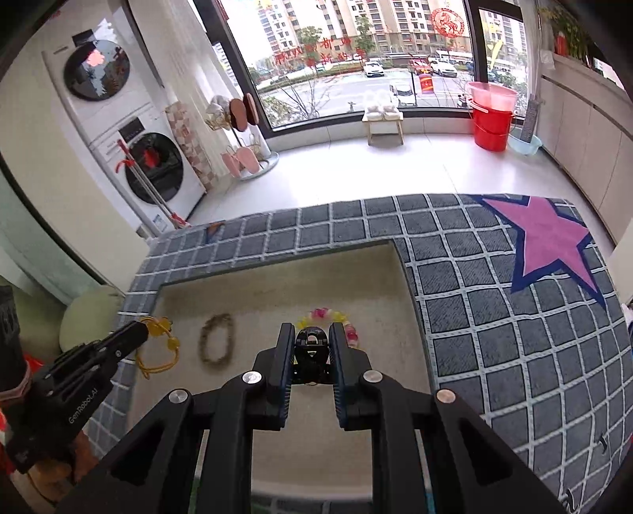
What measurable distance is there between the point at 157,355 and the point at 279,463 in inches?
7.72

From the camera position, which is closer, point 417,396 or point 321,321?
point 417,396

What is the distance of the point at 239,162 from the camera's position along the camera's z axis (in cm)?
157.9

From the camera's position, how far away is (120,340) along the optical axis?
143 millimetres

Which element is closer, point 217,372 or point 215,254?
point 217,372

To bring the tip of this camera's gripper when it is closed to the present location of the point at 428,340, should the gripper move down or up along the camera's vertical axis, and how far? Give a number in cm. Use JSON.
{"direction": "down", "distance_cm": 2.4}

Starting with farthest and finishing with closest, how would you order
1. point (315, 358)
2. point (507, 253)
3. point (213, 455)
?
1. point (507, 253)
2. point (315, 358)
3. point (213, 455)

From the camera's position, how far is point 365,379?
73mm

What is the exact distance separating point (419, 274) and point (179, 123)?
70.21 inches

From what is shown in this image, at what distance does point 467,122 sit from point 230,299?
1.95 m

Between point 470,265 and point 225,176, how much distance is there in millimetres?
1942

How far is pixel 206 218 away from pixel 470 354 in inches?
64.05

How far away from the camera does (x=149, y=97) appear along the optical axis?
1034mm

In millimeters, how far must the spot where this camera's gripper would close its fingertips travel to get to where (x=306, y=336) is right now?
20

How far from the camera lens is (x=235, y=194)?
61.82 inches

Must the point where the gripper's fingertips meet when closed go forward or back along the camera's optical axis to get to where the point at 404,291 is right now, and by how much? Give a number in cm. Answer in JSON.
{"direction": "forward", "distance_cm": 7.0}

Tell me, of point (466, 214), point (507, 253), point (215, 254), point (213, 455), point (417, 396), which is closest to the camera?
point (213, 455)

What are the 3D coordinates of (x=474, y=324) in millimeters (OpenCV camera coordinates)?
(145, 49, 176)

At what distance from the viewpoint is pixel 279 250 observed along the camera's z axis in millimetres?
298

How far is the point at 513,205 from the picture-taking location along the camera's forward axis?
232 millimetres

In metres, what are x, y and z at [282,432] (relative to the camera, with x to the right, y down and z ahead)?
(-0.022, 0.133, 0.166)

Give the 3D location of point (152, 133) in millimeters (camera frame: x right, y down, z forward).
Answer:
(-1020, -879, 1140)

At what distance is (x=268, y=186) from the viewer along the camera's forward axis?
150.1 cm

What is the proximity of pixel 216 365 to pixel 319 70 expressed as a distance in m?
1.88

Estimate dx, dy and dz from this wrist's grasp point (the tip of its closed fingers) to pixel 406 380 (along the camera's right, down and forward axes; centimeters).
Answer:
(7.5, 5.1, 3.8)

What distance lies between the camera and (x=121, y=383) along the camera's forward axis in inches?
9.30
